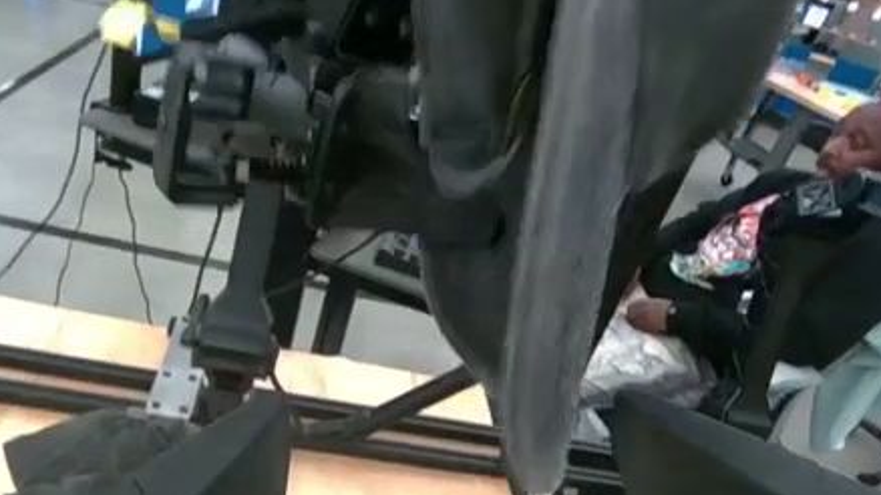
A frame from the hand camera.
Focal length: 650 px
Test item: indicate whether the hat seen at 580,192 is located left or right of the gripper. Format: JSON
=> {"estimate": "right"}
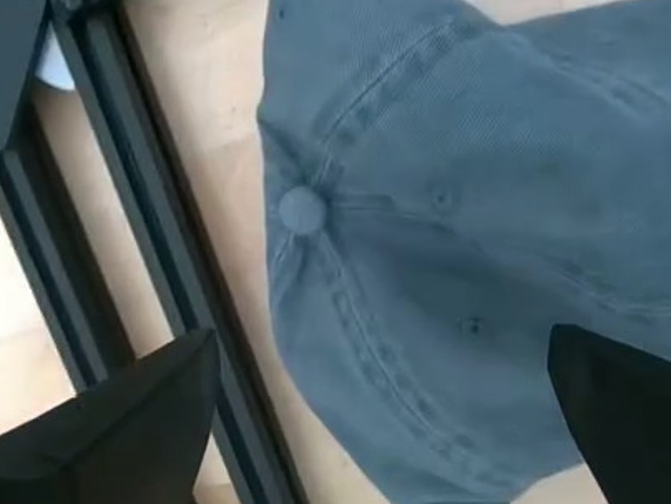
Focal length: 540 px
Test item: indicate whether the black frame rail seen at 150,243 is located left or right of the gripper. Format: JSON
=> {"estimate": "left"}
